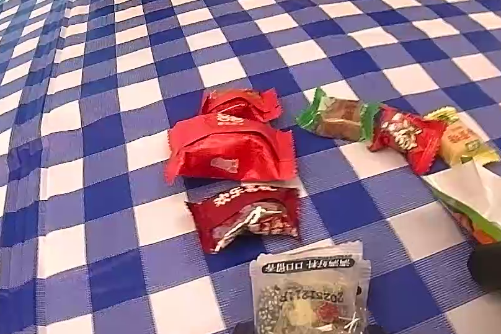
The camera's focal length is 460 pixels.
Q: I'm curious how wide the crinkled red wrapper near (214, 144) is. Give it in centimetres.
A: 3.2
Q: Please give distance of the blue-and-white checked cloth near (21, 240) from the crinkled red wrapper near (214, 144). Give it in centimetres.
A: 11.7
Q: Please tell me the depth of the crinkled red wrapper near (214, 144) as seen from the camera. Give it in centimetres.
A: 21.8
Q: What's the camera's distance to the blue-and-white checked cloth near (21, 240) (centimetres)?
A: 21.1
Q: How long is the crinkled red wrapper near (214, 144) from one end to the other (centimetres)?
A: 6.4
